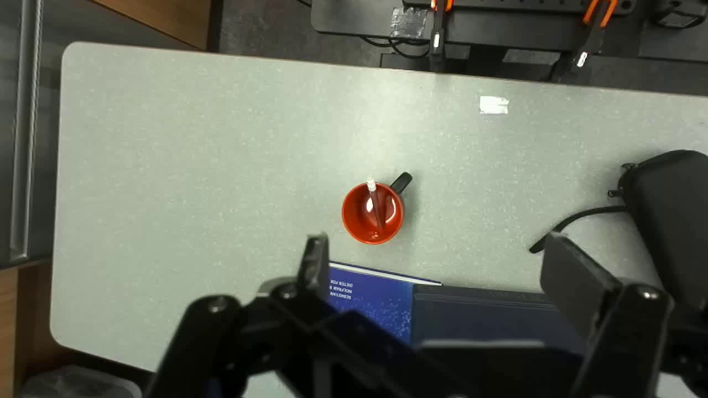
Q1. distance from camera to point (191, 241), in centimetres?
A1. Its depth is about 74.5cm.

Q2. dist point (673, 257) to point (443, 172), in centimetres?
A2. Estimated: 31.3cm.

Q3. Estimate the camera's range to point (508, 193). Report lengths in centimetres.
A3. Maybe 60.9cm.

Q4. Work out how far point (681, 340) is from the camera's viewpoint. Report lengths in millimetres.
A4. Estimated at 111mm.

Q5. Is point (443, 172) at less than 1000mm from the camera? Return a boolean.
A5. True

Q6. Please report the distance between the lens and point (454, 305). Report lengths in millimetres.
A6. I'd estimate 575mm.

